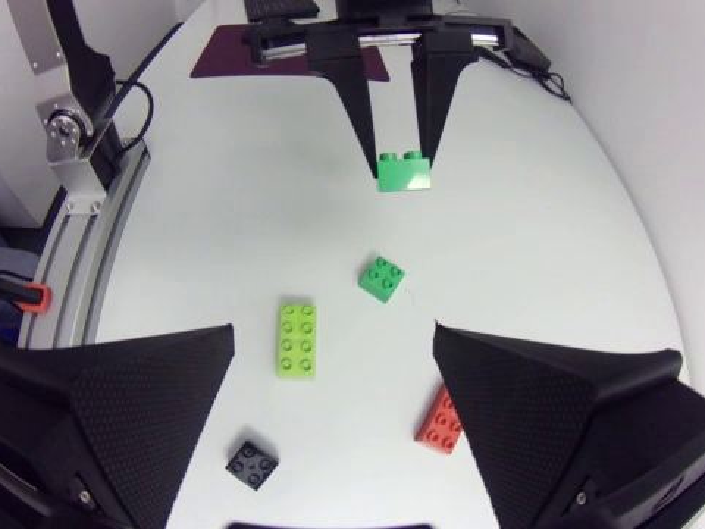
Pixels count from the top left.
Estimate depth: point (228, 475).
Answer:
0.224 m
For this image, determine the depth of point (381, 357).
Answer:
0.297 m
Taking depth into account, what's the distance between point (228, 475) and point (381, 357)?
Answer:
0.173 m
